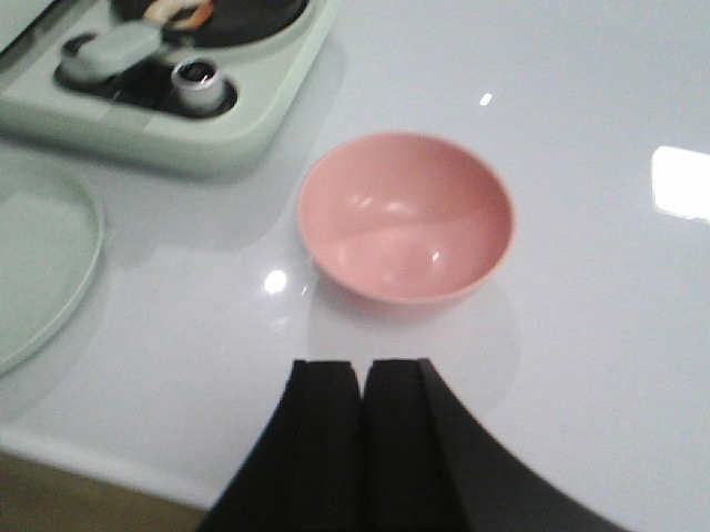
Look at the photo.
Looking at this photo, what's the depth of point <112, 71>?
About 13.5 in
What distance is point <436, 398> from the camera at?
About 3.7 in
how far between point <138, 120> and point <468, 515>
About 14.2 in
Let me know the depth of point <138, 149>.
About 15.1 in
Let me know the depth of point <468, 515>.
About 2.6 in
